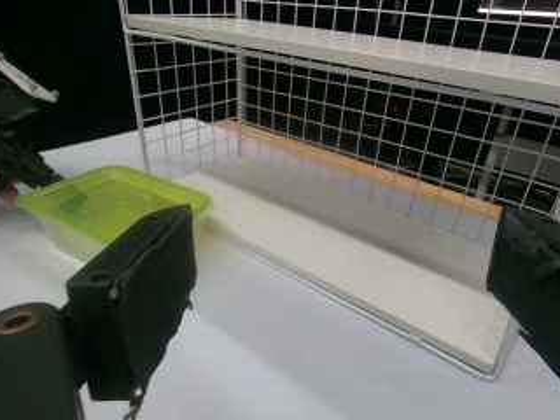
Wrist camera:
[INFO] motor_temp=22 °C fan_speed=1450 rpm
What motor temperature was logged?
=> 22 °C
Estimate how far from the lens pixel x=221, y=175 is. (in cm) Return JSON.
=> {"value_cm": 50.5}
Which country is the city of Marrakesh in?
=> Marrakesh is in Morocco.
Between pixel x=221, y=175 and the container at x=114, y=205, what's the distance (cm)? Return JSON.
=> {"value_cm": 16.1}
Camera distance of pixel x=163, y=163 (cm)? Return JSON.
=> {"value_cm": 56.5}
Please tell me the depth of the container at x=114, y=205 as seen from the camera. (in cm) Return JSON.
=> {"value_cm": 37.2}
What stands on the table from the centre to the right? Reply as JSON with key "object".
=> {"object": "wire shelf rack"}
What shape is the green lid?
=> Rectangular with rounded corners
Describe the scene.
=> A white wire rack with pale shelf boards stands on a white table, and its visible lower shelf is empty. A plastic container with a green lid sits to the left of it. Dark gripper fingers show at both sides, and the background is mostly dark.
